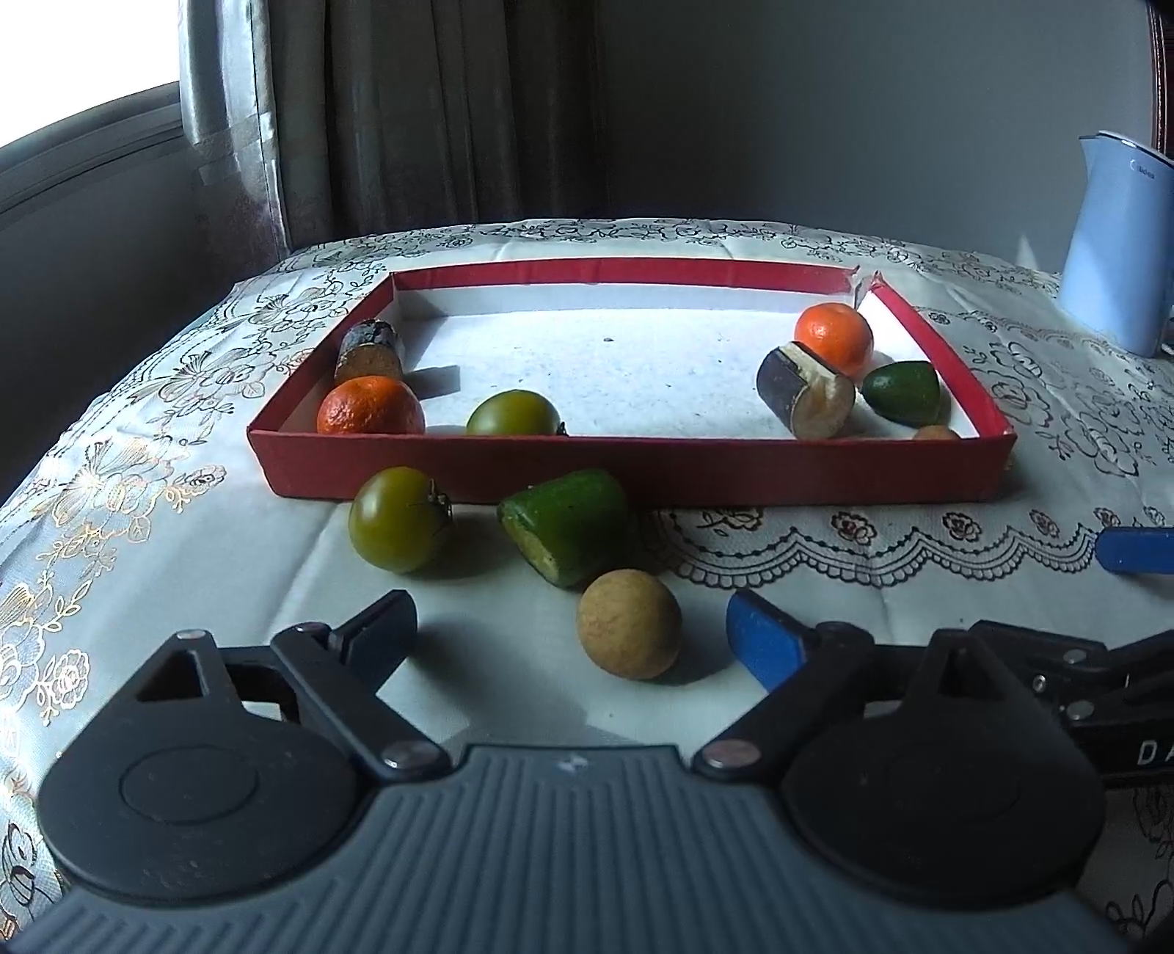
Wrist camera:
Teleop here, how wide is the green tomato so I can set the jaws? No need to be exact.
3cm

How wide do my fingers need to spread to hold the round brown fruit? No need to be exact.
3cm

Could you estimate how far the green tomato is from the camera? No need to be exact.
16cm

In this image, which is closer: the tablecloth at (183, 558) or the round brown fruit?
the round brown fruit

